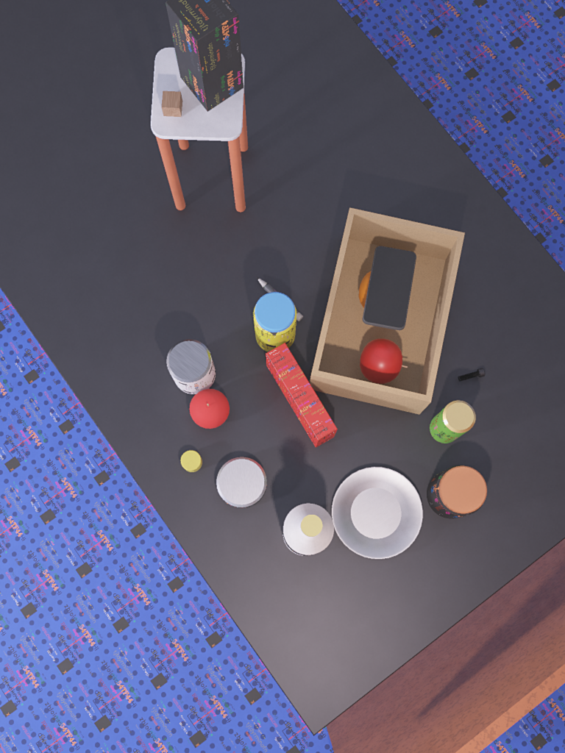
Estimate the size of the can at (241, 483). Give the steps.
Real span ≈ 8.4 cm
Endpoints: (241, 457), (241, 507)
Span in the image = 507 − 457 = 50 px
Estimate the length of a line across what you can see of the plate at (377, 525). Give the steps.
Real span ≈ 15.3 cm
Endpoints: (377, 467), (377, 558)
Span in the image = 558 − 467 = 91 px
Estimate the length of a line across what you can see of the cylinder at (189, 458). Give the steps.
Real span ≈ 3.7 cm
Endpoints: (183, 453), (199, 468)
Span in the image = √((199 − 183)² + (468 − 453)²) = 22 px
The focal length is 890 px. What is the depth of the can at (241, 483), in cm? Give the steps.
Depth = focal length × real span ÷ span in the image = 890 × 8.4 ÷ 50 = 149.5 cm
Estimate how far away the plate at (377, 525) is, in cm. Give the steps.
Depth = focal length × real span ÷ span in the image = 890 × 15.3 ÷ 91 = 149.6 cm
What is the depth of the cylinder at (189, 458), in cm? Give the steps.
Depth = focal length × real span ÷ span in the image = 890 × 3.7 ÷ 22 = 149.7 cm
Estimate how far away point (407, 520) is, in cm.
151.2
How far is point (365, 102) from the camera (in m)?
1.69
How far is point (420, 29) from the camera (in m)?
2.42
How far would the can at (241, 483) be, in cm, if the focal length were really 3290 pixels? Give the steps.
Depth = focal length × real span ÷ span in the image = 3290 × 8.4 ÷ 50 = 552.7 cm
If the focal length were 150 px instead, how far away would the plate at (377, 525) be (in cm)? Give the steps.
Depth = focal length × real span ÷ span in the image = 150 × 15.3 ÷ 91 = 25.2 cm
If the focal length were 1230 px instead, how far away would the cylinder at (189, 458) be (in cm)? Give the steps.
Depth = focal length × real span ÷ span in the image = 1230 × 3.7 ÷ 22 = 206.9 cm
